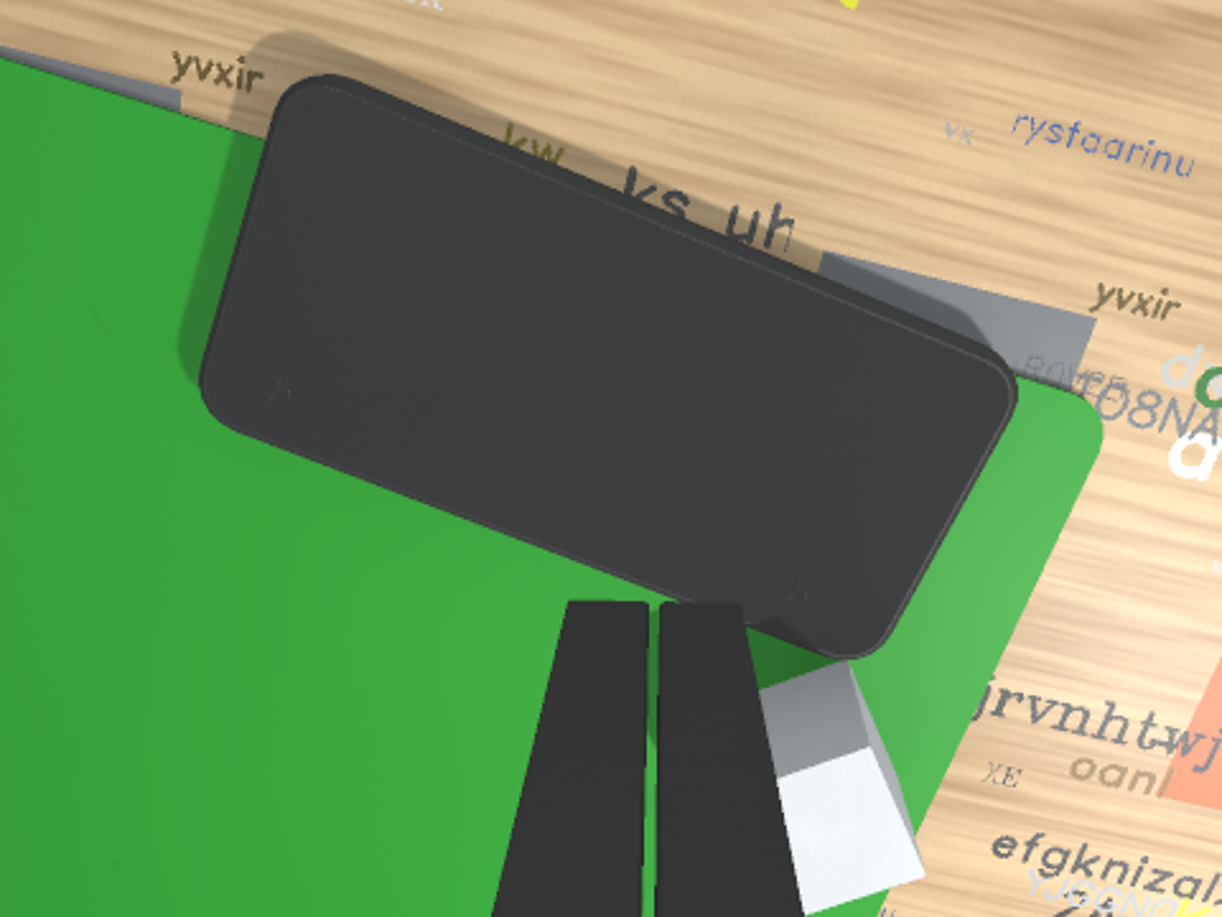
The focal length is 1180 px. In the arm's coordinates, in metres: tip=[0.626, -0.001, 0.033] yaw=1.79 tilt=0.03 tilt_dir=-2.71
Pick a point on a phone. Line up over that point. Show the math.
Phone: pixel (594, 373)
Spot straight below the gripper: (663, 346)
Gap right in the image ≈ -0.012 m
Gap up in the image ≈ -0.005 m
Image right, in the arm's axes = (cos(yaw), sin(yaw)) = (cos(1.79), sin(1.79)) = (-0.217, 0.976)
Image up, in the arm's axes = (-sin(yaw), cos(yaw)) = (-0.976, -0.217)
Move = gap right · image right + gap up · image up = -0.012 · (-0.217, 0.976) + (-0.005) · (-0.976, -0.217) = (0.007, -0.011) m
Target = tip + move = (0.626, -0.001) + (0.007, -0.011) = (0.633, -0.012) m
Distance to move = √(0.007² + (-0.011)²) = 0.013 m
Lined up before the move (within 0.02 m)? 0.013 < 0.02, so yes
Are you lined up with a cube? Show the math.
Cube: pixel (838, 790)
Spot straight below the gripper: (663, 346)
Gap right in the image ≈ 0.035 m
Gap up in the image ≈ -0.078 m
Image right, in the arm's axes = (cos(yaw), sin(yaw)) = (cos(1.79), sin(1.79)) = (-0.217, 0.976)
Image up, in the arm's axes = (-sin(yaw), cos(yaw)) = (-0.976, -0.217)
Move = gap right · image right + gap up · image up = 0.035 · (-0.217, 0.976) + (-0.078) · (-0.976, -0.217) = (0.069, 0.051) m
Target = tip + move = (0.626, -0.001) + (0.069, 0.051) = (0.695, 0.050) m
Distance to move = √(0.069² + 0.051²) = 0.086 m
Lined up (within 0.02 m)? 0.086 ≥ 0.02, so no
